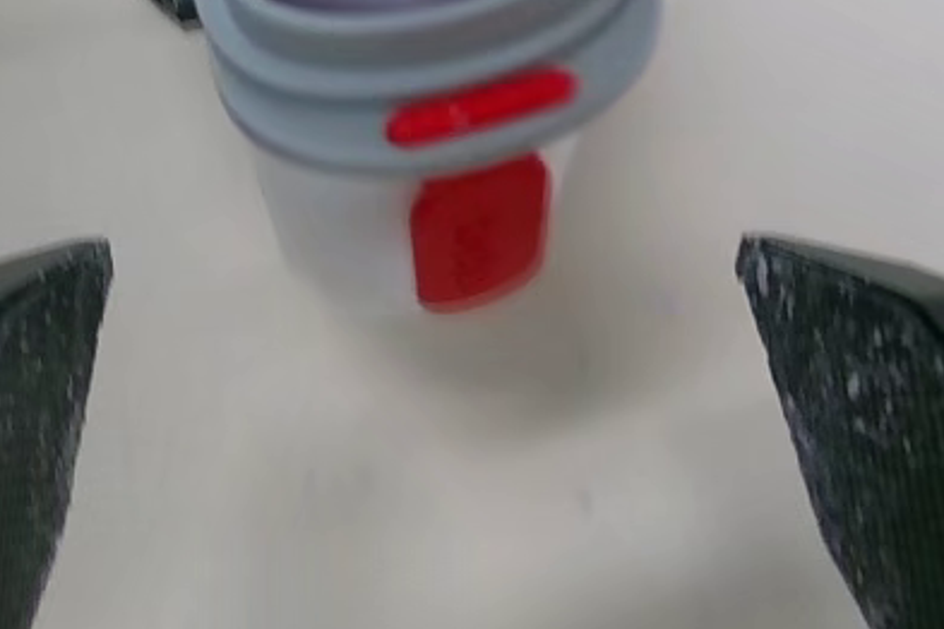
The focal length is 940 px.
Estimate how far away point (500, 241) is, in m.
0.12
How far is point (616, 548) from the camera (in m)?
0.13
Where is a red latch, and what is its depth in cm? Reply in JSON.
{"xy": [479, 226], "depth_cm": 11.9}
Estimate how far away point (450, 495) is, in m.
0.14
